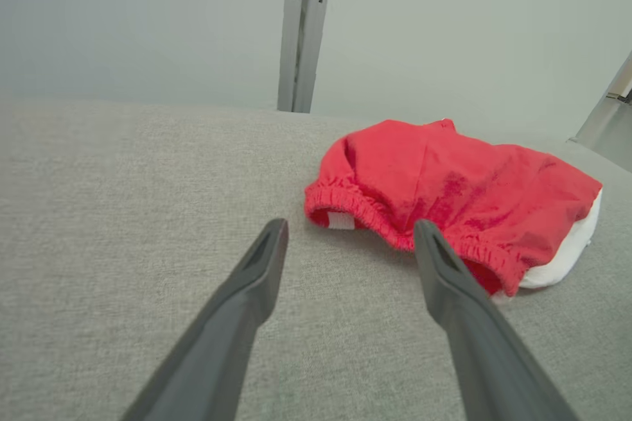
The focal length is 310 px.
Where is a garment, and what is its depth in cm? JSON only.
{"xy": [449, 190], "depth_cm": 21.7}
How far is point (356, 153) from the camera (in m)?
0.242
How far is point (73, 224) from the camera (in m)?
0.188
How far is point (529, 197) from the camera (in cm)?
23.6
